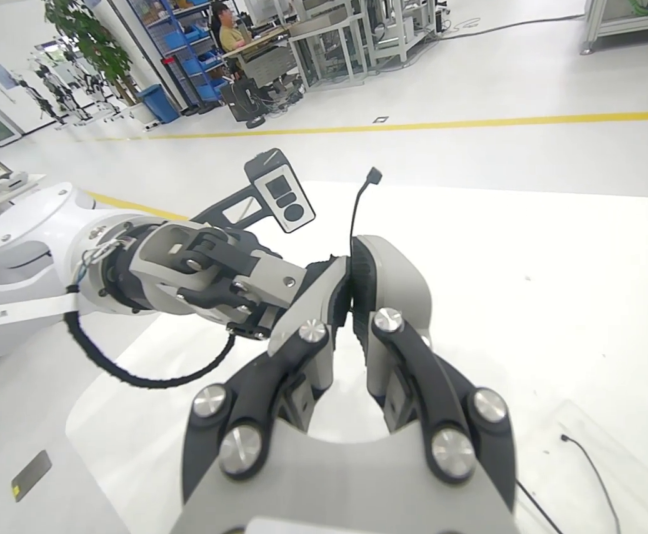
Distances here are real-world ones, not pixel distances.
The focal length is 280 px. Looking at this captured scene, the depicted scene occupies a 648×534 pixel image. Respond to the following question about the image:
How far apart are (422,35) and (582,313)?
4.334 meters

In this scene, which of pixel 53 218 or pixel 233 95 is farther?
pixel 233 95

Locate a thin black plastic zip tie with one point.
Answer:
(355, 213)

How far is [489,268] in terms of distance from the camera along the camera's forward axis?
35.3 cm

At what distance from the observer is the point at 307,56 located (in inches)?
144.34

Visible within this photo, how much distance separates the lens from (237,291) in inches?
6.41

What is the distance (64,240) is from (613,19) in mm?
3502

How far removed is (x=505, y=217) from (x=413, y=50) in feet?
14.010

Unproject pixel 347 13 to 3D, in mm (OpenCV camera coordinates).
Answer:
(298, -3032, 3153)

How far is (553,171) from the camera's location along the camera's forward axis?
133.3 centimetres

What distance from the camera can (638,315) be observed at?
0.258 meters

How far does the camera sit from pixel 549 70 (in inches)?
80.04

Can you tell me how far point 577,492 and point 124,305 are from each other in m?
0.361

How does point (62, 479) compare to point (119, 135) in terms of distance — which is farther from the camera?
point (119, 135)

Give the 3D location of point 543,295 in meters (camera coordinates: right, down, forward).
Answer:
(0.259, 0.033, 0.305)

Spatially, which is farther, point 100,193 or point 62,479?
point 100,193

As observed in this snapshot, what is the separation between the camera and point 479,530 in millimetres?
47

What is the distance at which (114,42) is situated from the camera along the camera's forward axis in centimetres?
423.1
